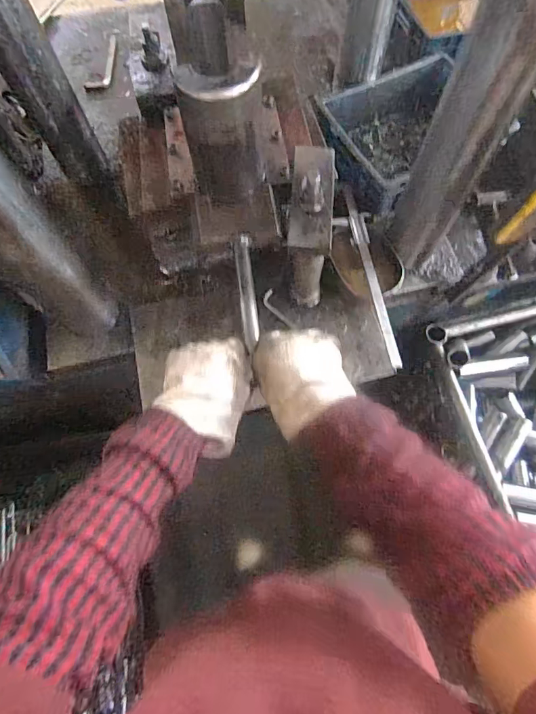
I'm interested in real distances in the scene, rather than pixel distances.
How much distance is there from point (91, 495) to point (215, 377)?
178 mm

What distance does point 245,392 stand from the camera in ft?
1.81

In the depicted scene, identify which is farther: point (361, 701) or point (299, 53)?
point (299, 53)

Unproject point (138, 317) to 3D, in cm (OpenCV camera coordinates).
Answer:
(-25.7, -8.6, 85.3)

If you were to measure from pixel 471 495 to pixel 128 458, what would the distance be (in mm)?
327

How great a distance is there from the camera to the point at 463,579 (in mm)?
343

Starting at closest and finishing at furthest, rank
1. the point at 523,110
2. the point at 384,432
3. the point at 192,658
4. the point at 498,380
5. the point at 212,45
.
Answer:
the point at 192,658 < the point at 384,432 < the point at 212,45 < the point at 523,110 < the point at 498,380

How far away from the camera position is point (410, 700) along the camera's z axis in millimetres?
305

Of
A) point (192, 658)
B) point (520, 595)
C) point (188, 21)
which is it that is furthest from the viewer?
point (188, 21)

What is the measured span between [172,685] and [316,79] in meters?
1.41

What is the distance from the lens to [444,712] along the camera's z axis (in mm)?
291

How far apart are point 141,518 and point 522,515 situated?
2.998ft

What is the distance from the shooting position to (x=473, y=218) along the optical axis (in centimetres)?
95.8

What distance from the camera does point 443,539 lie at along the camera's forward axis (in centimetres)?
35.8

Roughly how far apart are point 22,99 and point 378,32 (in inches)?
28.63

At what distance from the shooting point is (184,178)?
69.1cm

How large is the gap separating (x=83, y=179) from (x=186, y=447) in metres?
0.80

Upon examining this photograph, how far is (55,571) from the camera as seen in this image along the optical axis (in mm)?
359

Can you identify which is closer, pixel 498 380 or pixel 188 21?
pixel 188 21

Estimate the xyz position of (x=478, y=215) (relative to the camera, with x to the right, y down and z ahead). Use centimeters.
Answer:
(49.5, -34.0, 95.9)

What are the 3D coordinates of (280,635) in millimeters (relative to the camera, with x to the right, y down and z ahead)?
(12, 242, 413)

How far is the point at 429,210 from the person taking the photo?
0.72 m

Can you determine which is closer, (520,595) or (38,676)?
(38,676)
